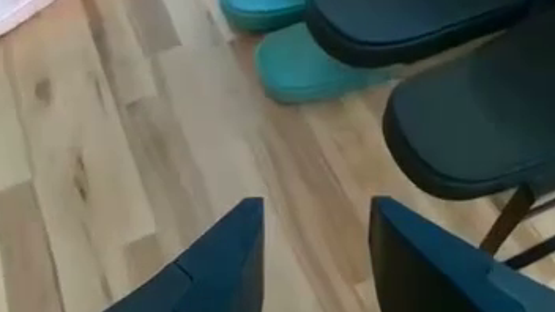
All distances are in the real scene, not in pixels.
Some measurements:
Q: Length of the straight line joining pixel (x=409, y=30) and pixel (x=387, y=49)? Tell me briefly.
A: About 2.0 cm apart.
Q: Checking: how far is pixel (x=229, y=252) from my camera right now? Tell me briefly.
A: Pixel (x=229, y=252) sits about 7.7 cm away.
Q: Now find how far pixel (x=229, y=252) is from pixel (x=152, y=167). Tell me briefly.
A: It comes to 41.1 cm.
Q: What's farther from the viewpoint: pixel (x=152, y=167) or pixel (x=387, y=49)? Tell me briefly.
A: Pixel (x=152, y=167) lies farther out.
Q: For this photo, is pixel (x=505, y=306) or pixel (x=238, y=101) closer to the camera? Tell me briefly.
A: Pixel (x=505, y=306), it seems.
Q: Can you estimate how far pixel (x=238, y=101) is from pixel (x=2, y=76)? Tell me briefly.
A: 26.2 cm
